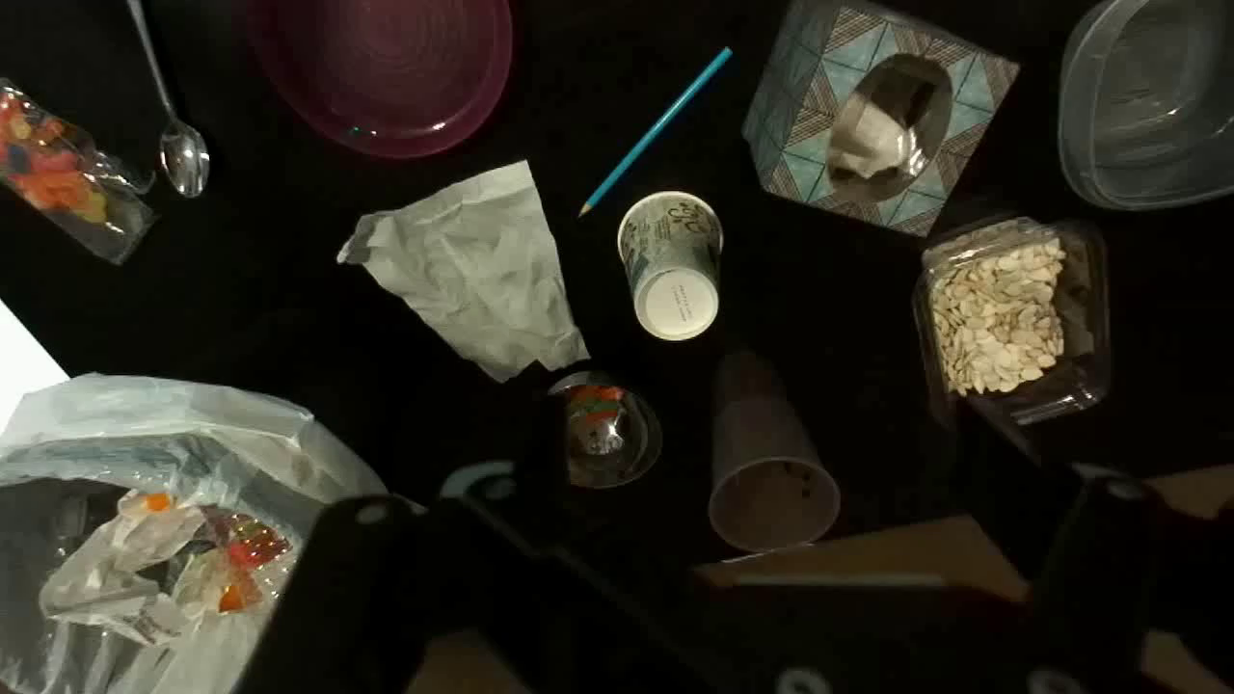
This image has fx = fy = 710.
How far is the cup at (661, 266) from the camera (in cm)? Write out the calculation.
Real size ≈ 7.0 cm
Edges: (625, 266), (717, 266)
Size in the image = 717 - 625 = 92 px
Depth = focal length × real size / size in the image = 710 × 7.0 / 92 = 54.0 cm
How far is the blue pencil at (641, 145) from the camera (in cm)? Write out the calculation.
Real size ≈ 17.2 cm
Edges: (578, 215), (729, 49)
Size in the image = √((729 - 578)² + (215 - 49)²) = 224 px
Depth = focal length × real size / size in the image = 710 × 17.2 / 224 = 54.5 cm
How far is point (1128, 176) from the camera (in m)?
0.530
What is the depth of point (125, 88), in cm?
54.2
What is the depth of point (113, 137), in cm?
56.1
